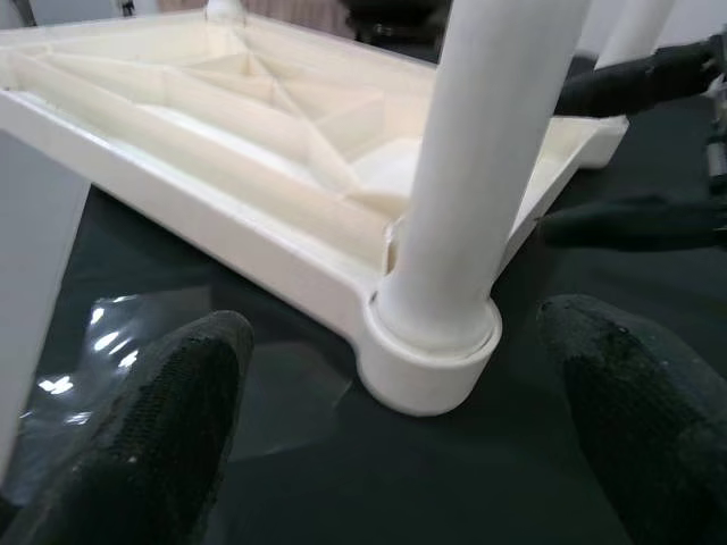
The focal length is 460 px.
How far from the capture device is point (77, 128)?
0.936 ft

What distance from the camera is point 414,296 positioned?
183mm

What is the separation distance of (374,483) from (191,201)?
16.8cm

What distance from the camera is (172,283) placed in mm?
267

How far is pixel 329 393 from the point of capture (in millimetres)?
218

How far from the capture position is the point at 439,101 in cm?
14.5

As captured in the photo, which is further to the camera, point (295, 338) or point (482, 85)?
point (295, 338)

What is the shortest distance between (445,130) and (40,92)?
14.00 inches

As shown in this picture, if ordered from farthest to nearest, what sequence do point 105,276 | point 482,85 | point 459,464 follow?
1. point 105,276
2. point 459,464
3. point 482,85

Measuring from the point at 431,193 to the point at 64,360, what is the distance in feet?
0.633

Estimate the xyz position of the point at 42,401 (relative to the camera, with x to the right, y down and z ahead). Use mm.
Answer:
(-145, 57, 205)

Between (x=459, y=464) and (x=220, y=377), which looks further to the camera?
(x=459, y=464)

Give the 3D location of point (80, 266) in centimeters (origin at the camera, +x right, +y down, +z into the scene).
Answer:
(-17.3, -0.4, 27.5)

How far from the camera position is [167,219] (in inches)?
10.66

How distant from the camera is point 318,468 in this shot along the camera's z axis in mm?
191

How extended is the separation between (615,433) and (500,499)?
0.418 ft

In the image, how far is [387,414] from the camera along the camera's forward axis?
0.211 meters

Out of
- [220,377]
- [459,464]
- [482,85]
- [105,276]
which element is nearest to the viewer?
[220,377]

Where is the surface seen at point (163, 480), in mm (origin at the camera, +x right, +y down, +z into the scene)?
(-27, 27, 60)

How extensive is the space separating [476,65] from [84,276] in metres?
0.247

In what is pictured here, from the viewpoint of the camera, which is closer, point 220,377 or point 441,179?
point 220,377

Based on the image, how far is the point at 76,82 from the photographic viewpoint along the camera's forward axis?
32.9 cm

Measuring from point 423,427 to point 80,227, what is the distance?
0.255 meters
